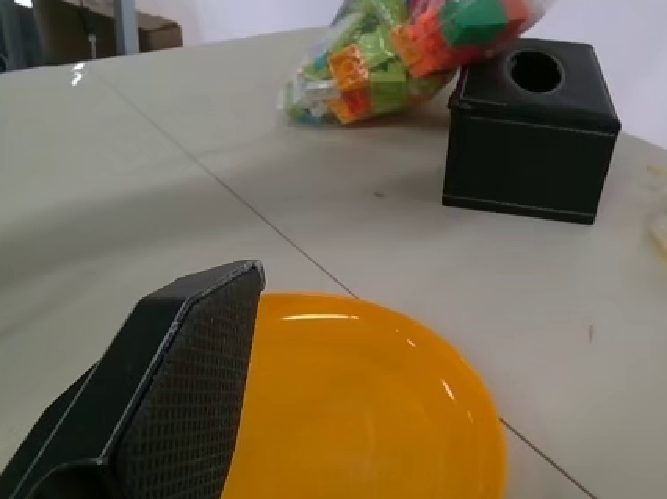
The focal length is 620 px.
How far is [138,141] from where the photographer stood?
1.885ft

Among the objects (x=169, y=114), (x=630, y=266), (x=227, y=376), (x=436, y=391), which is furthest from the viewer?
(x=169, y=114)

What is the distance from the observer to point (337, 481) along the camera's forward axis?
273 millimetres

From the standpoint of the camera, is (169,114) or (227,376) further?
(169,114)

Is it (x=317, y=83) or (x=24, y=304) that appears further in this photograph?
(x=317, y=83)

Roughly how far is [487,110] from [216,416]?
0.396 metres

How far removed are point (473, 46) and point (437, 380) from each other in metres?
0.296

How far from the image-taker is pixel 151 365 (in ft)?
0.220

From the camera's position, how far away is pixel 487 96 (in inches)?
17.39

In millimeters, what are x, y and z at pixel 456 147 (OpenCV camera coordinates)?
(92, -76, 454)

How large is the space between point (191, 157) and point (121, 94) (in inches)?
6.61

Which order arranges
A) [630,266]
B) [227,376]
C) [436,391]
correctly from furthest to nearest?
[630,266]
[436,391]
[227,376]

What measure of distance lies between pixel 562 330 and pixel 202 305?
0.332 m

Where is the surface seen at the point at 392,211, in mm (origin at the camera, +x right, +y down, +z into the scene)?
(46, -29, 477)

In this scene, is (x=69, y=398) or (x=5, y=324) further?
(x=5, y=324)

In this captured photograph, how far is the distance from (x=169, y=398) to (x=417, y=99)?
1.735 ft

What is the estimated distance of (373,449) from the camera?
0.937 feet

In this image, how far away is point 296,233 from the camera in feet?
1.471

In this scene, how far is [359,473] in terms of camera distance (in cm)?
27.6

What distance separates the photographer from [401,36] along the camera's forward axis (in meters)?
0.516

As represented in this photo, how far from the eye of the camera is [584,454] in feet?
0.960

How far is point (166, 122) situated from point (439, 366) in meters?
0.408

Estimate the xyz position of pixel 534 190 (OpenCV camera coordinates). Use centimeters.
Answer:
(15.5, -4.6, 46.1)
